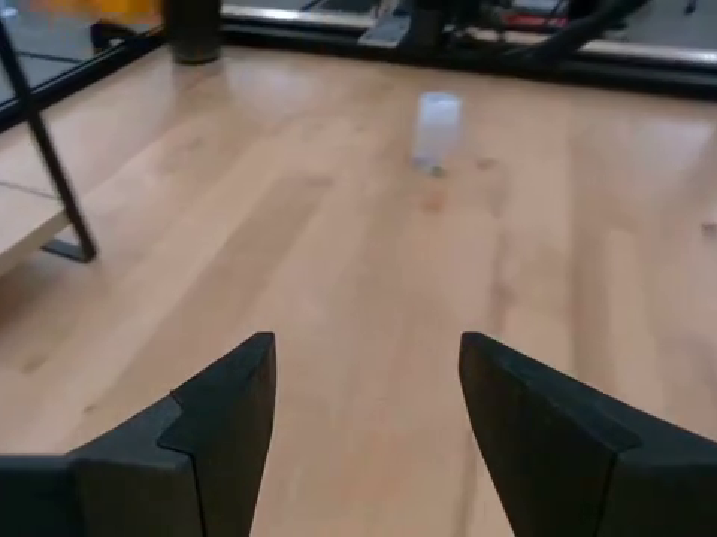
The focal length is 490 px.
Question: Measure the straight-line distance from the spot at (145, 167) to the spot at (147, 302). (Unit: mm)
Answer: about 175 millimeters

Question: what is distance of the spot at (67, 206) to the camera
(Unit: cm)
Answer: about 29 centimeters

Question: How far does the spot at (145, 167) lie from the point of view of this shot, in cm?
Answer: about 42 centimeters

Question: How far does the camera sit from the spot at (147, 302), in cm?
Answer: about 30 centimeters

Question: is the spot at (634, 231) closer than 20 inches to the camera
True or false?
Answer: true

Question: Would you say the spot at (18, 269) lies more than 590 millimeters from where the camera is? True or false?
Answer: false

